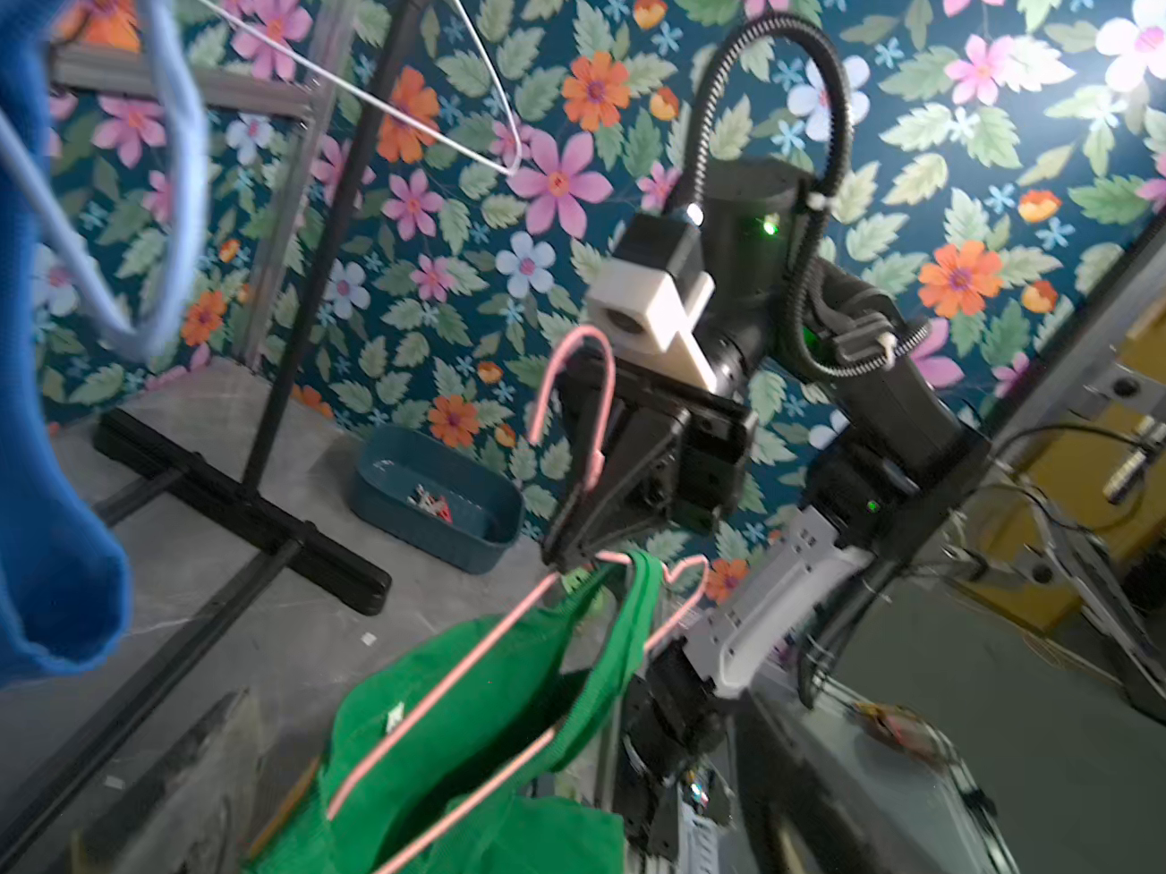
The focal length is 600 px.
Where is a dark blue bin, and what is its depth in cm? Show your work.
Pixel: (403, 461)
Endpoints: (359, 460), (515, 538)
Size in the image = sqrt((515 - 359)^2 + (538 - 460)^2) = 174 px
Actual size: about 26.0 cm
Distance = focal length * actual size / size in the image = 600 * 26.0 / 174 = 89.7 cm
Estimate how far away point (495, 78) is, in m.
0.855
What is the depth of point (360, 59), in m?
0.874
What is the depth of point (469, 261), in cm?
94.5
